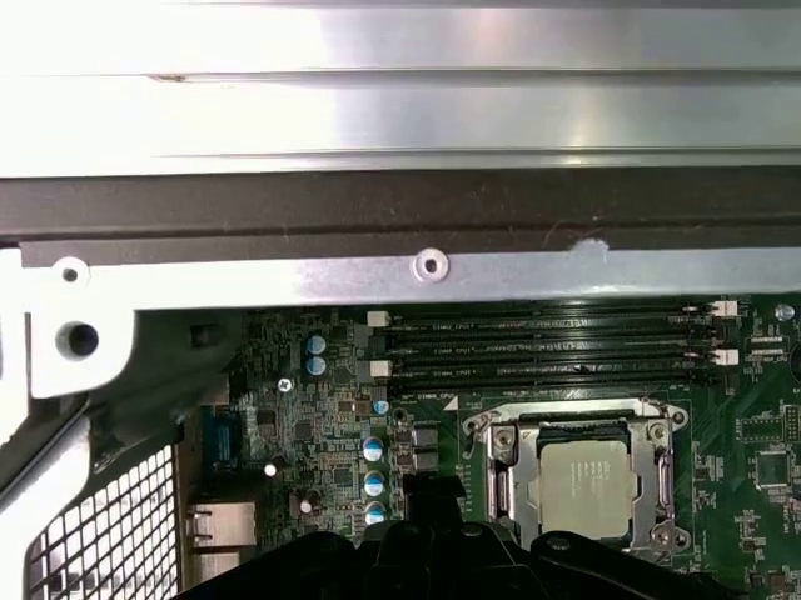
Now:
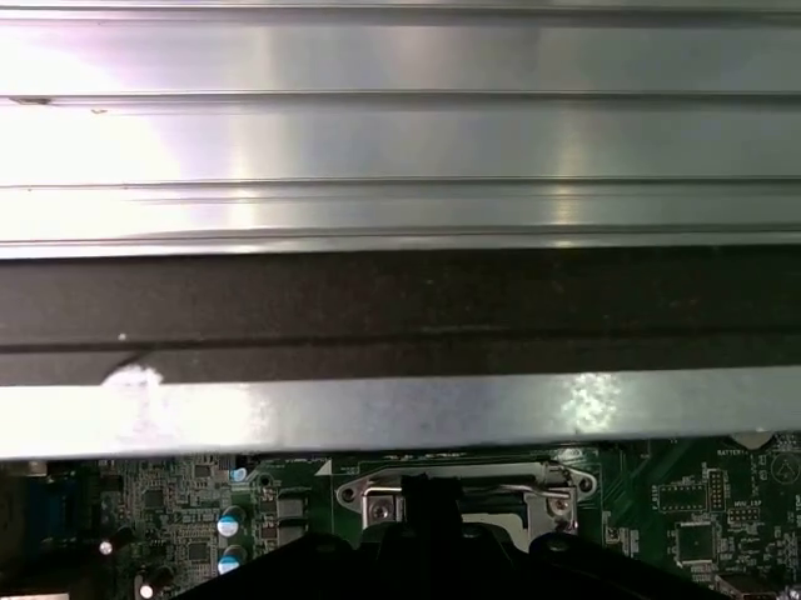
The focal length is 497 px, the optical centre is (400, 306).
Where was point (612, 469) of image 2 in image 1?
[701, 404]
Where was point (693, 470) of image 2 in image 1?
[772, 406]
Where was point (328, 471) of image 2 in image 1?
[455, 407]
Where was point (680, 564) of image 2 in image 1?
[759, 487]
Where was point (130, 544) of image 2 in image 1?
[283, 470]
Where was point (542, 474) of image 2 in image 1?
[640, 408]
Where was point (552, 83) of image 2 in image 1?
[644, 58]
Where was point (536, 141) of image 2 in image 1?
[628, 113]
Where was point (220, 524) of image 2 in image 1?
[366, 450]
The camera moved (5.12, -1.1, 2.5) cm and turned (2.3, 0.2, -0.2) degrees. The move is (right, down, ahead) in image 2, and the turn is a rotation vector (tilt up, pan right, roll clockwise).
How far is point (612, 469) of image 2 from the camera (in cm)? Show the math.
In image 1: (701, 404)
Lens distortion: small
Without the rotation = (701, 404) rotated by (-2.3, -0.2, 0.2) degrees = (701, 426)
Disparity in x = 701 - 612 = 89 px
Pixels from centre = 701 - 400 = 301 px
Depth = (focal length × move right - pixels from centre × move ahead) / disparity = (497 × 5.12 - 301 × 2.5) / 89 = (2544.64 - 752.5) / 89 = 1792.14 / 89 = 20.1 cm
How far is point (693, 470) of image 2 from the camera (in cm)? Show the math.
In image 1: (772, 406)
Lens distortion: small
Without the rotation = (772, 406) rotated by (-2.3, -0.2, 0.2) degrees = (772, 428)
Disparity in x = 772 - 693 = 79 px
Pixels from centre = 772 - 400 = 372 px
Depth = (focal length × move right - pixels from centre × move ahead) / disparity = (497 × 5.12 - 372 × 2.5) / 79 = (2544.64 - 930) / 79 = 1614.64 / 79 = 20.4 cm
